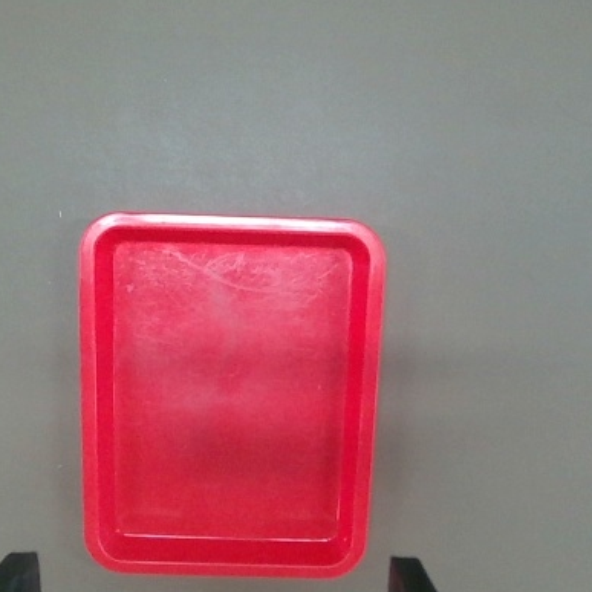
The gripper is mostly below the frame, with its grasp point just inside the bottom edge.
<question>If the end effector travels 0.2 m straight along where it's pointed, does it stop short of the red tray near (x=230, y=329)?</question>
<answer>Yes.</answer>
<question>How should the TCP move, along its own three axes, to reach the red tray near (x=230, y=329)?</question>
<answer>0.013 m left / 0.037 m up / 0.393 m forward.</answer>
